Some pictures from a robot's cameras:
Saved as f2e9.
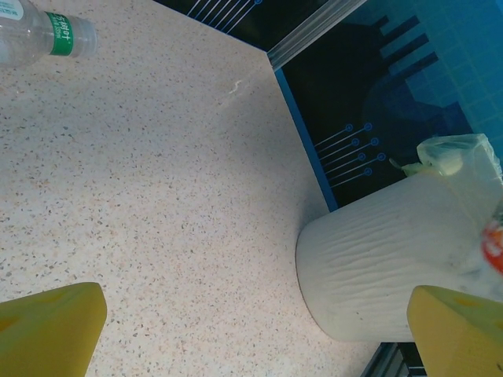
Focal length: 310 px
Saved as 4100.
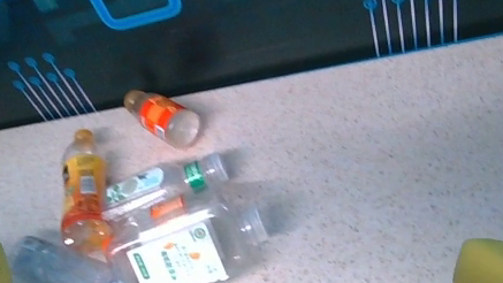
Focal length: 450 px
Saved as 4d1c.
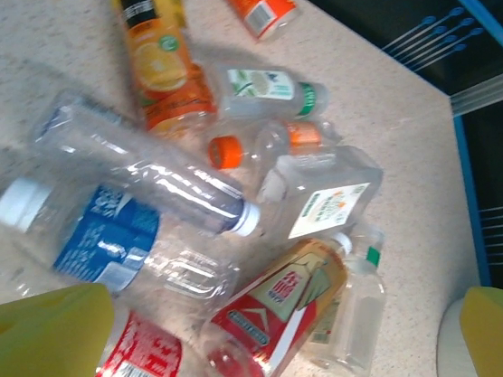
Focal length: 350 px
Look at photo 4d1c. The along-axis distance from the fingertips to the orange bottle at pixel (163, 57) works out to 22.4 cm.
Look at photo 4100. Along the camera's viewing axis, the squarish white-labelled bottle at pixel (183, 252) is 45.8 cm out.
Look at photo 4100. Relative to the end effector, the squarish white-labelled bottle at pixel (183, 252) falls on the left.
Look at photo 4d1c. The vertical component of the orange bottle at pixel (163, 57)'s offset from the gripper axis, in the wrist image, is 2.8 cm up.
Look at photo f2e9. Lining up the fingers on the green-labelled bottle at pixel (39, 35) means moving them 20.4 cm to the left and 7.1 cm up.
